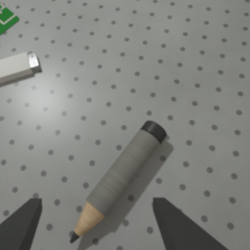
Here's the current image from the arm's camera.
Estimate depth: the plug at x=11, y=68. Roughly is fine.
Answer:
In camera coordinates, the plug at x=11, y=68 has a depth of 0.20 meters.
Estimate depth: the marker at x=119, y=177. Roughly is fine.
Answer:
In camera coordinates, the marker at x=119, y=177 has a depth of 0.17 meters.
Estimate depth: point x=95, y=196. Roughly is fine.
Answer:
In camera coordinates, point x=95, y=196 has a depth of 0.16 meters.
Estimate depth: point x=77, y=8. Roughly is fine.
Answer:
In camera coordinates, point x=77, y=8 has a depth of 0.23 meters.
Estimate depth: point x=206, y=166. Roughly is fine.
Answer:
In camera coordinates, point x=206, y=166 has a depth of 0.19 meters.
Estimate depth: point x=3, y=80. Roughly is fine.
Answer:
In camera coordinates, point x=3, y=80 has a depth of 0.20 meters.
